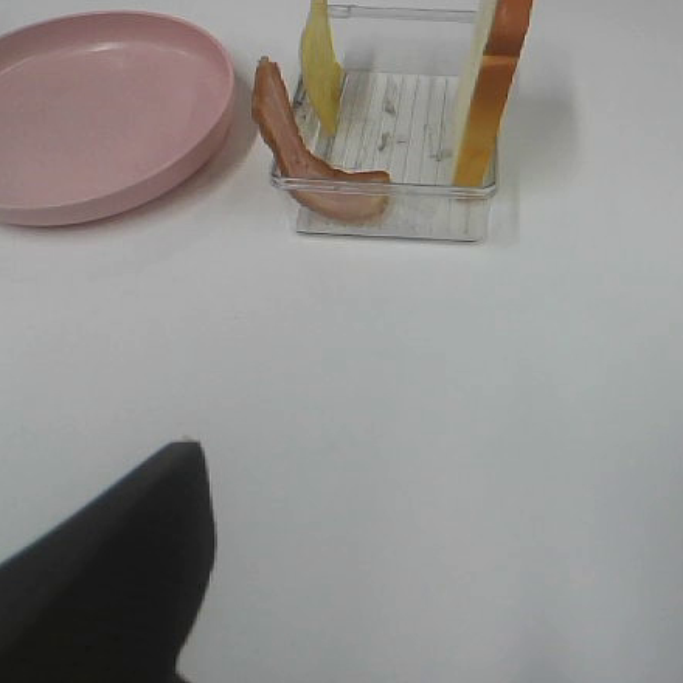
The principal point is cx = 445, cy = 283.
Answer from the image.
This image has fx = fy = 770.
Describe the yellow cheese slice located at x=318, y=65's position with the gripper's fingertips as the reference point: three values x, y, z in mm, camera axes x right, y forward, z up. (-85, 404, 177)
